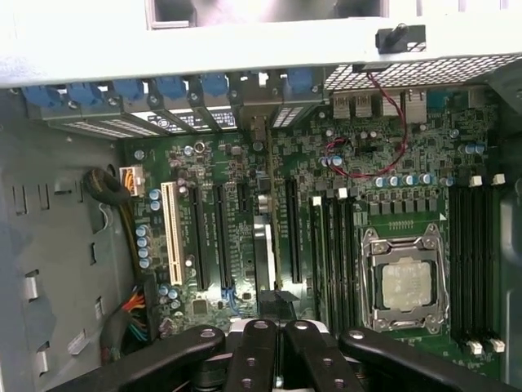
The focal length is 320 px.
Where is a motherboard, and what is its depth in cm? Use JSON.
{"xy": [388, 252], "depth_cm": 28.0}
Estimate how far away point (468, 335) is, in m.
0.287
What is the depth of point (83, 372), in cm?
19.4
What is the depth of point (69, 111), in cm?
16.0
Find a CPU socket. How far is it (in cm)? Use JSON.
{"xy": [403, 273], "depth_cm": 27.9}
